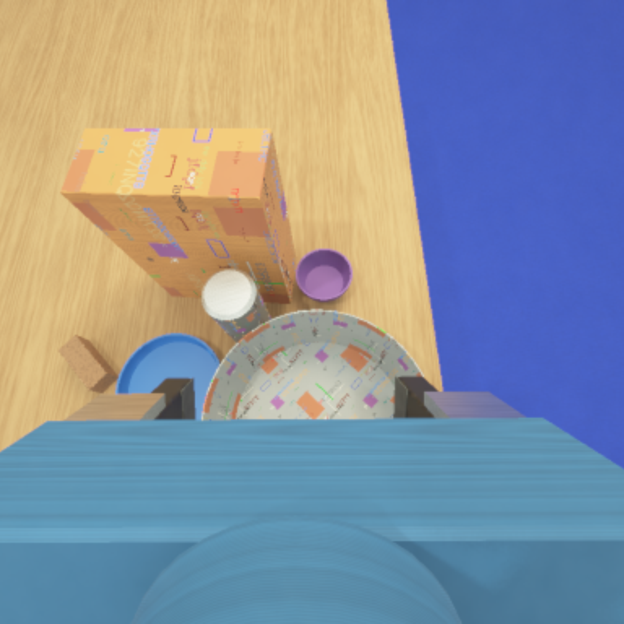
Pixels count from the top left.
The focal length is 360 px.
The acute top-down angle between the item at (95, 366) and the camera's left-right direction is 43°.
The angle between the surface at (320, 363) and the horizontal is 0°.
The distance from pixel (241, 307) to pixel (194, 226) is 82 mm.
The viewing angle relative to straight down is 20°.
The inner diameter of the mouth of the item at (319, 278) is 66 mm.
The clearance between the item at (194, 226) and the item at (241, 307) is 16 mm.
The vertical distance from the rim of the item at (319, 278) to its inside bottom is 27 mm.
